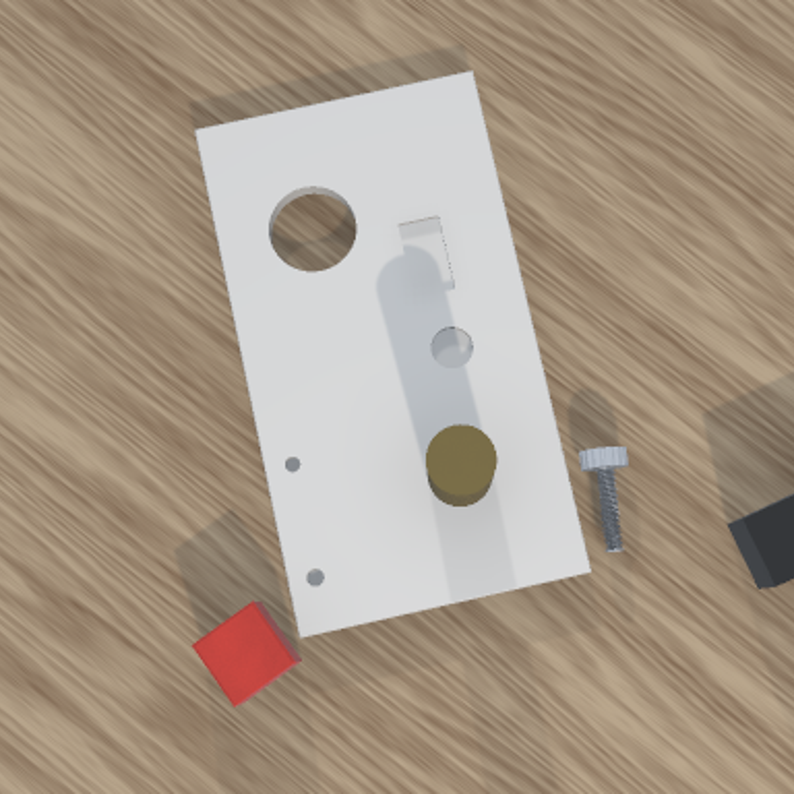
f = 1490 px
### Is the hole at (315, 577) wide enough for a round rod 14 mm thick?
nope

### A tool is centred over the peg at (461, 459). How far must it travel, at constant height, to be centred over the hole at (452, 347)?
approximately 52 mm

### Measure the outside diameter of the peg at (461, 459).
approximately 26 mm

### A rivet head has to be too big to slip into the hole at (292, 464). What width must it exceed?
approximately 6 mm

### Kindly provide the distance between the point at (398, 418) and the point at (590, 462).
approximately 79 mm

